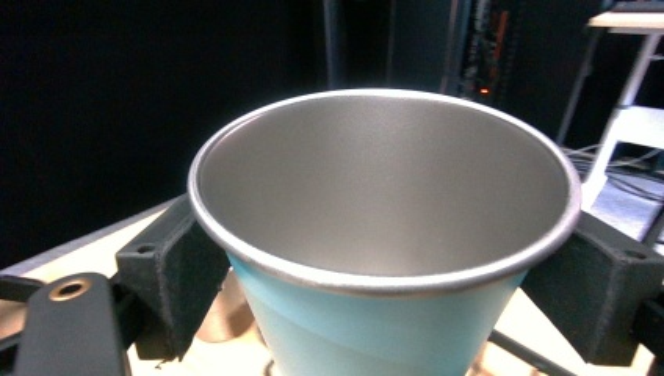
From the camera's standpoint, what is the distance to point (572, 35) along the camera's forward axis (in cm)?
130.1

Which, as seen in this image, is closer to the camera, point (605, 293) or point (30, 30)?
point (605, 293)

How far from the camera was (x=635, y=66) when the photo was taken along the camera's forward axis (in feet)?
4.181

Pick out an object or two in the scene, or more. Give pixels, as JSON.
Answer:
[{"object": "cup", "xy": [384, 218]}]

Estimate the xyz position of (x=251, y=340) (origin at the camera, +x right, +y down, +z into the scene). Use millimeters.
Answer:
(-72, 137, 305)

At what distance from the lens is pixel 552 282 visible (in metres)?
0.076

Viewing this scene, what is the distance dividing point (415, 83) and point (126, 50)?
103.2 centimetres

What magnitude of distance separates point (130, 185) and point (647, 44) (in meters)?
1.822

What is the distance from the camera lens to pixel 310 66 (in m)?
1.389

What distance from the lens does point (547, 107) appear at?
145.2cm

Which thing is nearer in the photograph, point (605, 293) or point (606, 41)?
point (605, 293)

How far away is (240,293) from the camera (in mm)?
293

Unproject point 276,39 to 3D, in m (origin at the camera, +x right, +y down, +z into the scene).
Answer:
(-0.197, -0.528, 1.214)

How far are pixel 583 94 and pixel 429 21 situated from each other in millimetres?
959

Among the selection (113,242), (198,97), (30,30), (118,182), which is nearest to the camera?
(113,242)

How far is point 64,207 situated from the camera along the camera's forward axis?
2.948 ft

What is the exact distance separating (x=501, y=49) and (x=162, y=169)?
5.493 feet

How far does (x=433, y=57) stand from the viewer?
1.338 meters
